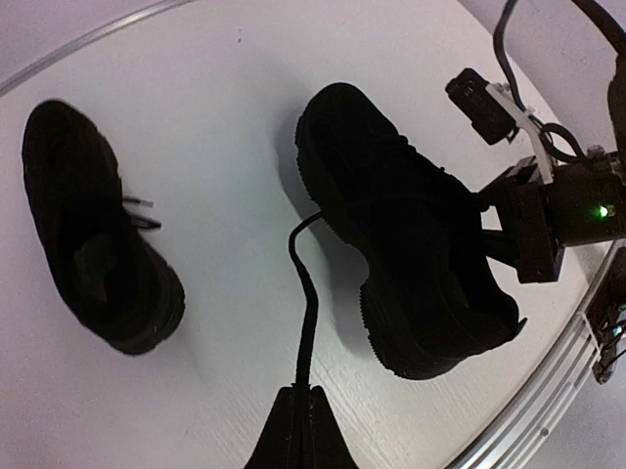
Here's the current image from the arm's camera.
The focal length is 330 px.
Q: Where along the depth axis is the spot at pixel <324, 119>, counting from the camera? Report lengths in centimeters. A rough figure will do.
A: 28
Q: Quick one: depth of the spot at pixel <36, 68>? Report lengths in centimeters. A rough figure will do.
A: 33
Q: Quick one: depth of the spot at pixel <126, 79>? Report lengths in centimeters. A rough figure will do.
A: 34
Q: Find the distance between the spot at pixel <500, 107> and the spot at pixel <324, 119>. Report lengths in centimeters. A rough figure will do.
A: 15
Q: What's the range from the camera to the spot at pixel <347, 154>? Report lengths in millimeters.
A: 266
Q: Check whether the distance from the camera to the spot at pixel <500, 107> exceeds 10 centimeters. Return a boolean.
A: True
